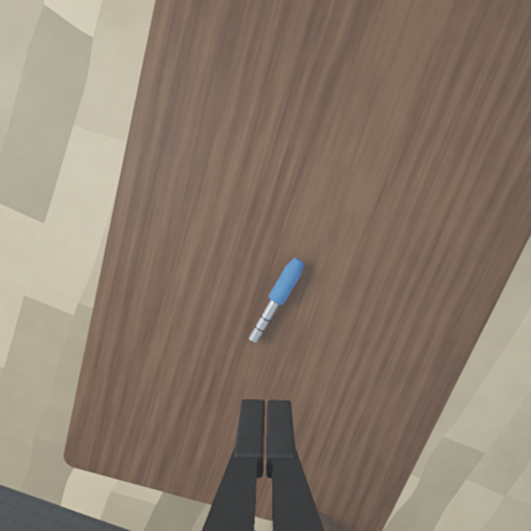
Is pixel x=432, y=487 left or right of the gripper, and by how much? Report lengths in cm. Right by 11.7 cm.
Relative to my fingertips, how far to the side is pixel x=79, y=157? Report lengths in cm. Left by 10.8 cm.
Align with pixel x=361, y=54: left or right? Right.
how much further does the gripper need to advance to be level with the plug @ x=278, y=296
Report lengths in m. 0.095 m.
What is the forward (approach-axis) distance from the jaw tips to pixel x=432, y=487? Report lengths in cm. 10.0 cm.
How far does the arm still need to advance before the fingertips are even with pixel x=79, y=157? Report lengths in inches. 4.3 in.
